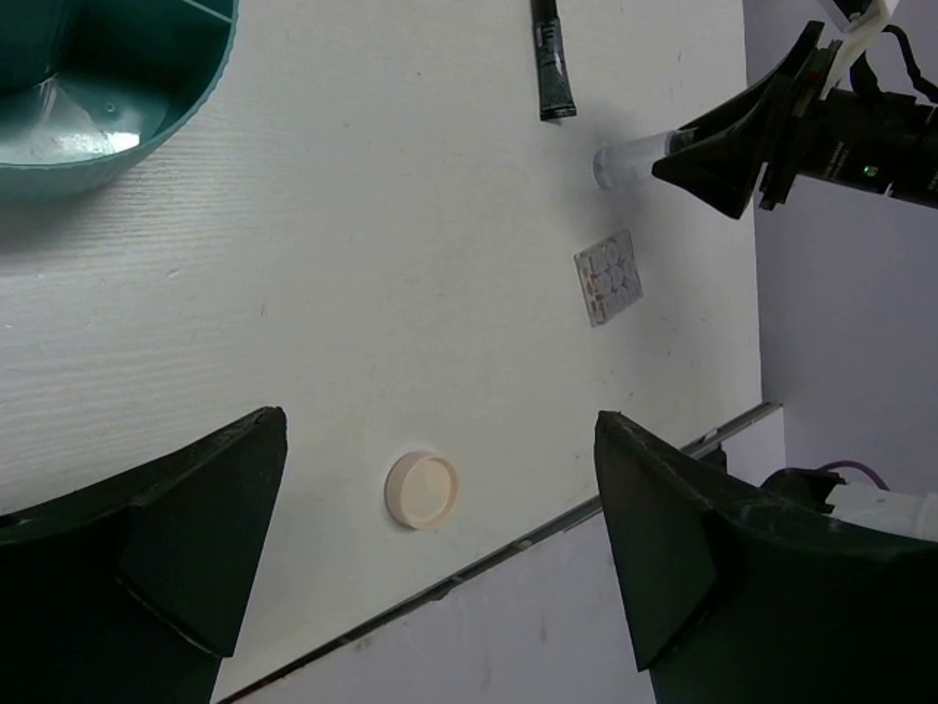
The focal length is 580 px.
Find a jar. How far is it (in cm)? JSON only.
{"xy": [422, 492], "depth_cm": 37.2}
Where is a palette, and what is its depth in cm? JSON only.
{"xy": [608, 277], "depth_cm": 50.9}
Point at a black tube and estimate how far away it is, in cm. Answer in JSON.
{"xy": [553, 60], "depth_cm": 43.8}
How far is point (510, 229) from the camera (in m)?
0.433
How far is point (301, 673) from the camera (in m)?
0.330
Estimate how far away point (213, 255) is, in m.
0.293
